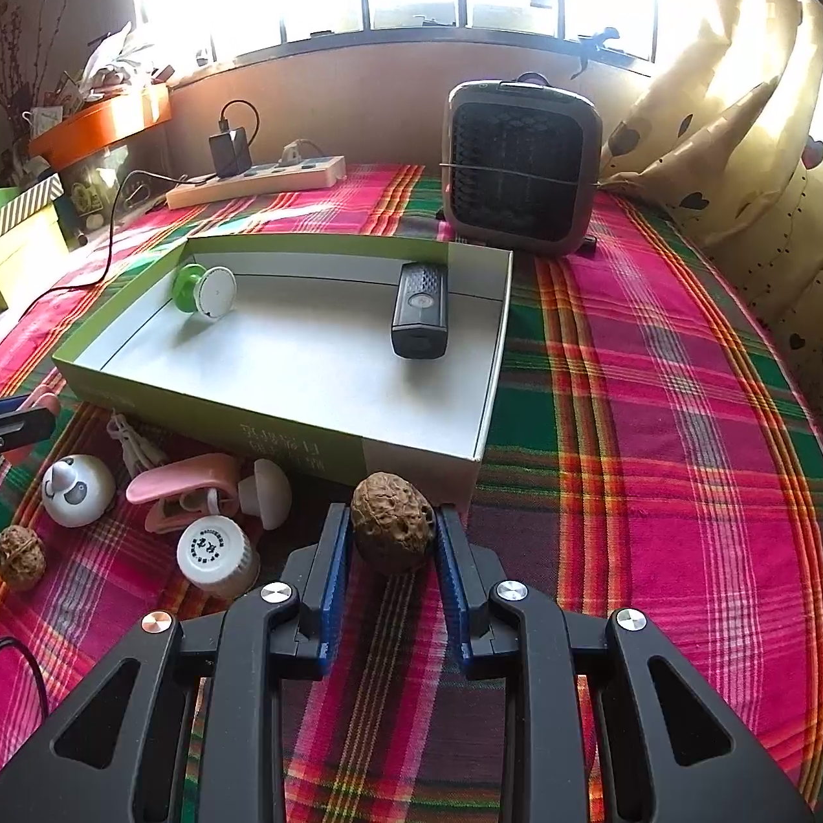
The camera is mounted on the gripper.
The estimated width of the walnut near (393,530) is 0.022 m.
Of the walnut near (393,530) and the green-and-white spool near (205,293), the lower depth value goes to the walnut.
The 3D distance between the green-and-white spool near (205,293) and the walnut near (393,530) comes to 0.193 m.
